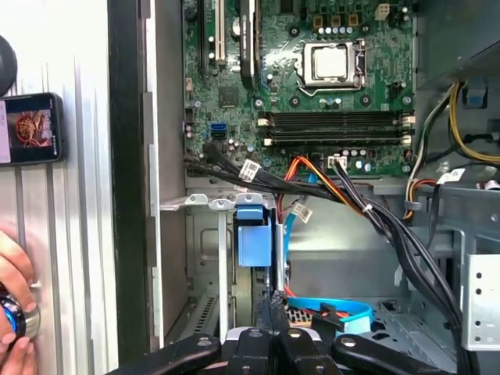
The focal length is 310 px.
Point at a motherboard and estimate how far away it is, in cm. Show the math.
Pixel: (291, 78)
Edge pixels: (184, 88), (412, 88)
Span in the image = 412 - 184 = 228 px
Real span ≈ 24.4 cm
Depth = focal length · real span / span in the image = 310 · 24.4 / 228 = 33.2 cm
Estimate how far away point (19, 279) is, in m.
0.347
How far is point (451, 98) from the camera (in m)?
0.308
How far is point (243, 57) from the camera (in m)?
0.264
